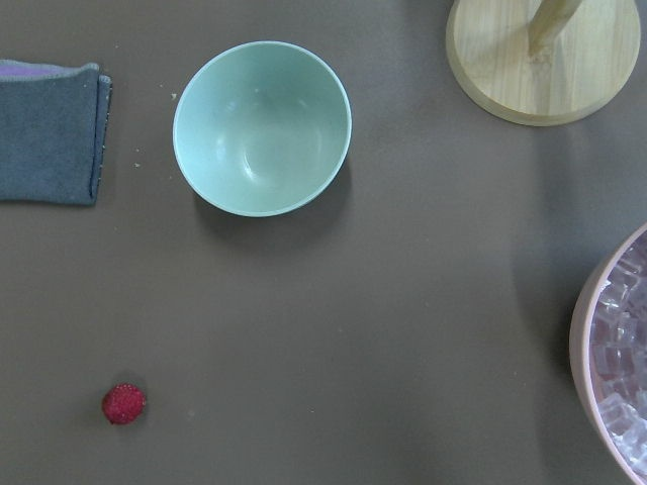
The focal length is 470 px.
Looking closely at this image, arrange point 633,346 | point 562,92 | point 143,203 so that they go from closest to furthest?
point 633,346 → point 562,92 → point 143,203

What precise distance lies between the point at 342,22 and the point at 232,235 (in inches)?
8.23

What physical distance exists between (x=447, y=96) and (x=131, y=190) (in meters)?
0.28

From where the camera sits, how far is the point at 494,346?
36.1 cm

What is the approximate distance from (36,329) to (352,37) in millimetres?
374

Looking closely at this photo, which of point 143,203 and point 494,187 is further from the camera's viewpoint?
point 143,203

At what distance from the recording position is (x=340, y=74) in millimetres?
402

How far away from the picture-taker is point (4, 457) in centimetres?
39.7

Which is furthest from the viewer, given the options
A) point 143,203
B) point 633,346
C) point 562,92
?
point 143,203

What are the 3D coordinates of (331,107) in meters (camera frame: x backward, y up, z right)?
(-0.358, 0.102, 0.005)

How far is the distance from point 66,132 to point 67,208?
0.07 meters

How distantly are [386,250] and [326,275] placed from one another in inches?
2.11

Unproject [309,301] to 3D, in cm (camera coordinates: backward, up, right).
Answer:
(-38.2, -5.0, -1.2)

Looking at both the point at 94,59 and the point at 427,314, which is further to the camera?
the point at 94,59

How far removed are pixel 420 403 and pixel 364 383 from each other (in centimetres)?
4.5

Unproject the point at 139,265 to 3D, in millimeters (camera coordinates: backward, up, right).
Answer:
(-403, -21, -160)

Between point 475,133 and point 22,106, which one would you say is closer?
point 475,133

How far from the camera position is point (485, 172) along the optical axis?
37.8cm

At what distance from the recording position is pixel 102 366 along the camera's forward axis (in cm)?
39.6

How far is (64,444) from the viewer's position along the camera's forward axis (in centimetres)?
39.2

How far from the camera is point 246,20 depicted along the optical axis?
41.9 centimetres

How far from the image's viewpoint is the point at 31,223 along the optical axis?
0.42 metres

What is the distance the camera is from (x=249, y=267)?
1.285 feet
